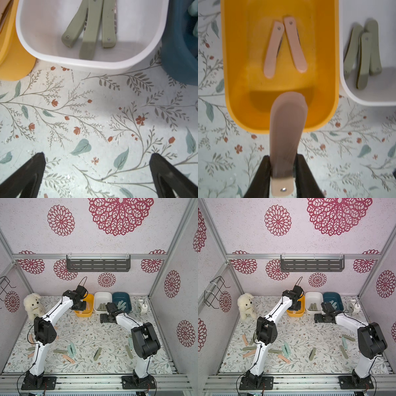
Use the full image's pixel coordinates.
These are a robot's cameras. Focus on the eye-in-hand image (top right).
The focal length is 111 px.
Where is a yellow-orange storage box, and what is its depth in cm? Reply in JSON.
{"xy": [231, 102], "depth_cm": 15.9}
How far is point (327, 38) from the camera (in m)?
0.18
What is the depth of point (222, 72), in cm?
21.8
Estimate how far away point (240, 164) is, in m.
0.23
